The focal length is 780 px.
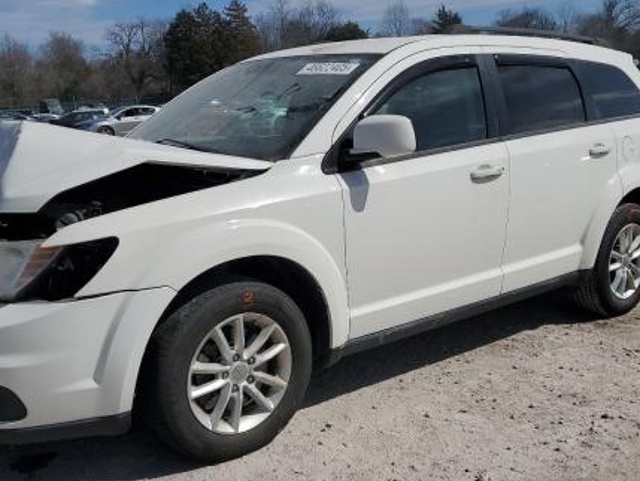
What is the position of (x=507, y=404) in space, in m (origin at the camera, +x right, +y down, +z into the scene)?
(0.95, 0.83, 3.94)

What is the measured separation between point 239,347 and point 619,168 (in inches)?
117

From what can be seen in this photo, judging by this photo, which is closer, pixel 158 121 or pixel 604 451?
pixel 604 451

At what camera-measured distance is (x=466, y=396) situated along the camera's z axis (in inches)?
159

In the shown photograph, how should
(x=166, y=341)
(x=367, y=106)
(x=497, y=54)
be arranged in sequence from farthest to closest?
(x=497, y=54) → (x=367, y=106) → (x=166, y=341)

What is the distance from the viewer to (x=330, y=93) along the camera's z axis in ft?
12.5

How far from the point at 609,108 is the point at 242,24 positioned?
7123 centimetres

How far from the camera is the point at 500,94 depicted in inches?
173

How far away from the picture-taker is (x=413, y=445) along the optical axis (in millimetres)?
3499

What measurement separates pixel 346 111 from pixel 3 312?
177cm

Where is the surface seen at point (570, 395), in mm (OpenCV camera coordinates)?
(1298, 800, 4024)

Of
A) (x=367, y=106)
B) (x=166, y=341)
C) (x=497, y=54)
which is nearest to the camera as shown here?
(x=166, y=341)

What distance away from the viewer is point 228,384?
3282mm

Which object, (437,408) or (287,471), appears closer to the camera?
(287,471)

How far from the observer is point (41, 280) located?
2899 millimetres

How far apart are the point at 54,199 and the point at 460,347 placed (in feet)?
8.66

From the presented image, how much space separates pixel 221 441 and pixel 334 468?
0.50m

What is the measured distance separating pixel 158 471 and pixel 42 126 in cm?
161

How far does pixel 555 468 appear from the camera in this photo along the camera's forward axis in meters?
3.26

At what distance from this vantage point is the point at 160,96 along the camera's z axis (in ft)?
252

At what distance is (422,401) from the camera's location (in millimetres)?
3998

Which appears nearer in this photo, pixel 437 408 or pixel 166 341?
pixel 166 341

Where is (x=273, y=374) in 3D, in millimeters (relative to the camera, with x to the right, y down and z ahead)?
(-208, 600, 3475)
